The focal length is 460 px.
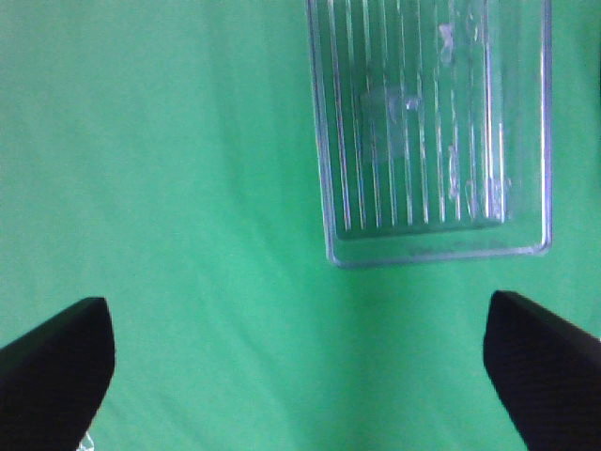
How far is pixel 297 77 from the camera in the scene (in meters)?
0.31

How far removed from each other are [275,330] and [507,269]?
172 mm

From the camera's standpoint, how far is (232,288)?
334mm

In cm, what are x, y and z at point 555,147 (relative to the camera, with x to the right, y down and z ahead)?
(17.4, -3.9, 31.7)

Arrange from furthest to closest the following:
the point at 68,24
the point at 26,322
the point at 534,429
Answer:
the point at 26,322, the point at 68,24, the point at 534,429

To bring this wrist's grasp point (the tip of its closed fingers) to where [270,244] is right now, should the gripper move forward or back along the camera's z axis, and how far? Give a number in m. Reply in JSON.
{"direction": "forward", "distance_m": 0.208}

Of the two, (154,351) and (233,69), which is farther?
(154,351)

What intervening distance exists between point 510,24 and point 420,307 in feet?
0.66

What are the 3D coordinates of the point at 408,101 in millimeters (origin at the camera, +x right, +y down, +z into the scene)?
(74, -70, 312)

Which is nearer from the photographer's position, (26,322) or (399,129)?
(399,129)

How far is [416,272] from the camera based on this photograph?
332mm

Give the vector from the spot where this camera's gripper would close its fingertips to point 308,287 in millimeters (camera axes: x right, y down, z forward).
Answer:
(7, 28, 213)

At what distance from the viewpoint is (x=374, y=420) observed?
350mm

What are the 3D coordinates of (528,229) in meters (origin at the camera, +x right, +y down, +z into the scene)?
(0.161, 0.017, 0.327)

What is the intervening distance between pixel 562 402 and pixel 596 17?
30.3 centimetres

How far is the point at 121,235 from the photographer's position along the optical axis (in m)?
0.33

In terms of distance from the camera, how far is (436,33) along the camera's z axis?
0.31 metres

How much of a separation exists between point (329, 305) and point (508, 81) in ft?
0.64

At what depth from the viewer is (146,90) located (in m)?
0.31

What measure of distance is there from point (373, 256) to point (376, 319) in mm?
47

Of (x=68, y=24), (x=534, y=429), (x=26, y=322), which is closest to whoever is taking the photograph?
(x=534, y=429)

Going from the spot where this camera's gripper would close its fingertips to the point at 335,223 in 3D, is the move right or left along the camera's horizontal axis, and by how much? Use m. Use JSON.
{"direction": "right", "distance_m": 0.026}

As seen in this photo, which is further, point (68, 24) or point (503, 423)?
point (503, 423)

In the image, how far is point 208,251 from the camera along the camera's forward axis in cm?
33.0

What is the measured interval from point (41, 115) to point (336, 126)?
0.20 metres

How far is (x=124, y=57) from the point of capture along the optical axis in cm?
30.9

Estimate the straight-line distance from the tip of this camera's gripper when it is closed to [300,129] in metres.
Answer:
0.21
